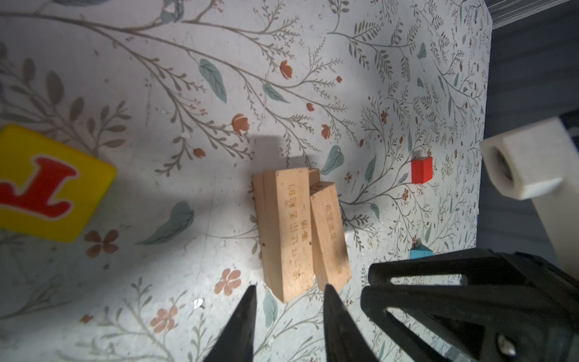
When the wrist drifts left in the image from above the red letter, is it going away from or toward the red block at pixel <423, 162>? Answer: away from
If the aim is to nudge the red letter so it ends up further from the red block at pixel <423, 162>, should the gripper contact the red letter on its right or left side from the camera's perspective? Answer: right
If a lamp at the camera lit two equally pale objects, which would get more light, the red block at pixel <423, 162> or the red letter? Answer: the red letter
